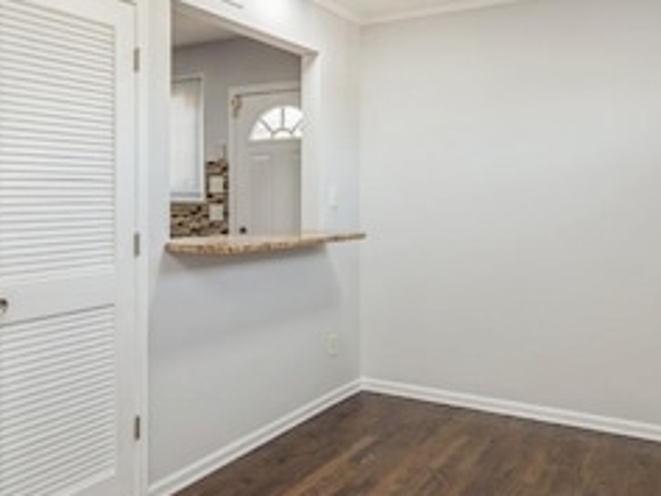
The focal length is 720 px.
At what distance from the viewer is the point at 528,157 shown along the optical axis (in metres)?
4.37

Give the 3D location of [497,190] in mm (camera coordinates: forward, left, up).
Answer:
(4467, -940, 352)

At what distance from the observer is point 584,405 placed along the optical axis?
4.34 metres

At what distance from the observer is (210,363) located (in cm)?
338

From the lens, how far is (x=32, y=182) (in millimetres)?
2358

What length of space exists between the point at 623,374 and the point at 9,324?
3282 mm

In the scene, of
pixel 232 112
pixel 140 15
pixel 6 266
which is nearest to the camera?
pixel 6 266

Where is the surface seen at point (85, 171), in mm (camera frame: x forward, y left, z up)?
(2581, 928, 289)

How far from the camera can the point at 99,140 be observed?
2.63 m

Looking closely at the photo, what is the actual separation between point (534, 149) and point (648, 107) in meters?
0.60

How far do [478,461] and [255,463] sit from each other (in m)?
1.09

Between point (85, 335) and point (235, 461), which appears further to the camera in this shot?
point (235, 461)

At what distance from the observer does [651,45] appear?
4080mm

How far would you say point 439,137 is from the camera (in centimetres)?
460

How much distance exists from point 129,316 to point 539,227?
2539mm

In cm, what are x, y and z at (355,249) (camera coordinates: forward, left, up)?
(484, -12, 0)

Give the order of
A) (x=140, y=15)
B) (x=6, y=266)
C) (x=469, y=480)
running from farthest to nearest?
(x=469, y=480) > (x=140, y=15) > (x=6, y=266)

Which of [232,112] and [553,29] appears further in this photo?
[232,112]

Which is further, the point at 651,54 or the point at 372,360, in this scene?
the point at 372,360

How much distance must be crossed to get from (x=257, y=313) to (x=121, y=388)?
3.49ft

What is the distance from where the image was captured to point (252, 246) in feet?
10.8

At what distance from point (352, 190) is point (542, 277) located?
1236mm

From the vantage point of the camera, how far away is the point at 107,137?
2673 mm
